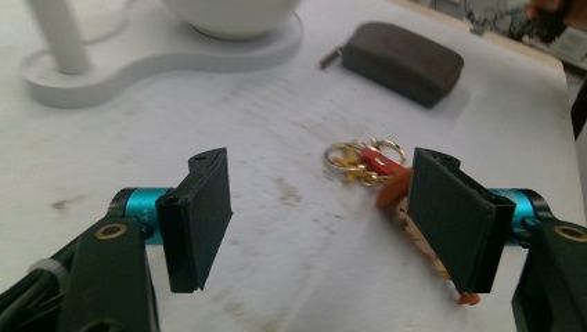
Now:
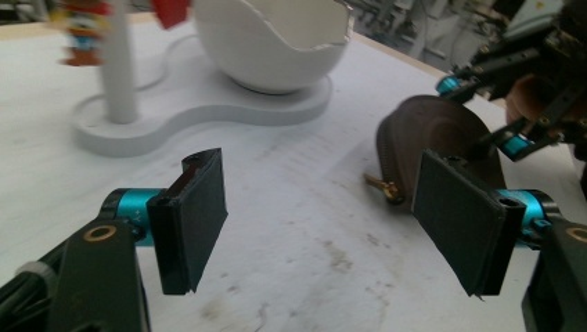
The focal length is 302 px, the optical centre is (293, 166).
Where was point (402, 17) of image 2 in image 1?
out of view
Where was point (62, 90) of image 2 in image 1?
[15, 47]
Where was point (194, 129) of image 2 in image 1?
[153, 79]
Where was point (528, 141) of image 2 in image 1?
moved
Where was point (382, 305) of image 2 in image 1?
[332, 232]
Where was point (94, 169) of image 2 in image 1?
[48, 120]
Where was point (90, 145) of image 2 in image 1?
[42, 98]
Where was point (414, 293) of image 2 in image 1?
[366, 222]
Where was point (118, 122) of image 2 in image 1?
[68, 73]
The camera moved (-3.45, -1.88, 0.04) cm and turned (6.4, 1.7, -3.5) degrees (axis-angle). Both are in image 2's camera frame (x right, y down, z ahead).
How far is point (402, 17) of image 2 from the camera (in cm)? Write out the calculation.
In image 1: out of view, so can't triangulate
Depth by eye ~ 333.5 cm
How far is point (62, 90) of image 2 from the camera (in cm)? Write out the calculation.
In image 1: (15, 47)
Lens distortion: small
Without the rotation = (15, 47) rotated by (-6.4, -1.7, 3.5) degrees = (16, 65)
Parallax in x = 16 - 62 = -46 px
Pixels from centre = 16 - 293 = -277 px
Depth = (focal length * move right - pixels from centre * move ahead) / parallax = (302 * (-3.45) - (-277) * 0.04) / (-46) = (-1041.9 - (-11.08)) / (-46) = -1030.82 / (-46) = 22.4 cm
